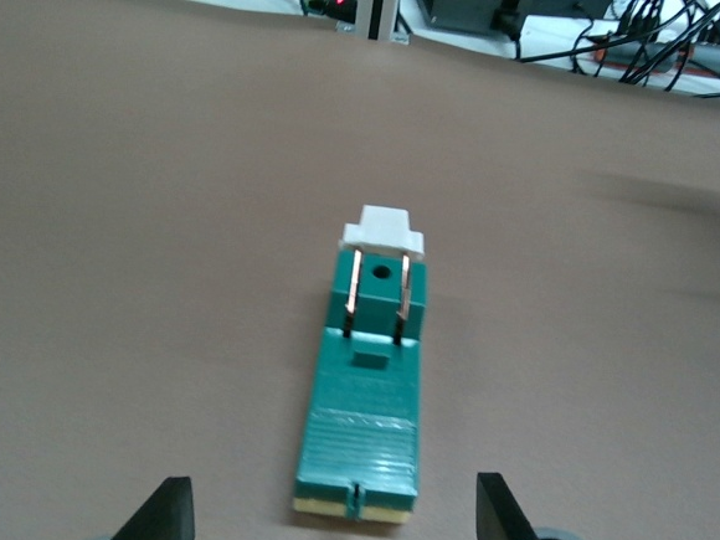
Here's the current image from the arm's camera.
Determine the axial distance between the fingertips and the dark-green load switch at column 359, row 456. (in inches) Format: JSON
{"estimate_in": 0.2}

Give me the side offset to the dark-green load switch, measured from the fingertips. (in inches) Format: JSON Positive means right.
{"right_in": 0.3}

